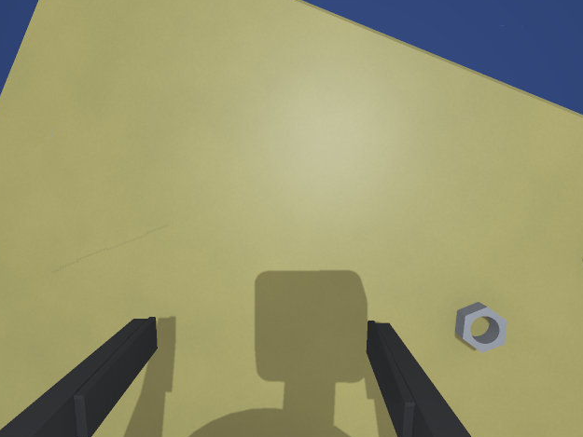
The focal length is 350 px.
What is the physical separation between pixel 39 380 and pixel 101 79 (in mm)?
114

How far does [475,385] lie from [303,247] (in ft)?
0.243

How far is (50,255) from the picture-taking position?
13.0cm

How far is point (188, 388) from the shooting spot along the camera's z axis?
0.126 meters

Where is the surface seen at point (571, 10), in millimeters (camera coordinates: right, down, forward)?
(540, -402, 678)

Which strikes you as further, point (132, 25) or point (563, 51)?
point (563, 51)

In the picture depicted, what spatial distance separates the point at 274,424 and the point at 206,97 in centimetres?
11.8

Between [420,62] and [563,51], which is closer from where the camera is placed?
[420,62]

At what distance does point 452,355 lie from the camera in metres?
0.119

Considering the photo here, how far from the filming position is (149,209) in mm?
126

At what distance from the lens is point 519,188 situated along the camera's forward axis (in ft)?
0.381

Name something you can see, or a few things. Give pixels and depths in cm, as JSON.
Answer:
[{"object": "nut", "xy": [492, 333], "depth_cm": 11.4}]

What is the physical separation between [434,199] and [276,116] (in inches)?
2.40

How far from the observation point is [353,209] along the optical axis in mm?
121

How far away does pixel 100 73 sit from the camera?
0.127 meters

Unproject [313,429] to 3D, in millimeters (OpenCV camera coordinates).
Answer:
(8, 74, 123)

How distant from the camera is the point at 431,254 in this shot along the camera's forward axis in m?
0.119

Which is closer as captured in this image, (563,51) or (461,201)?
(461,201)
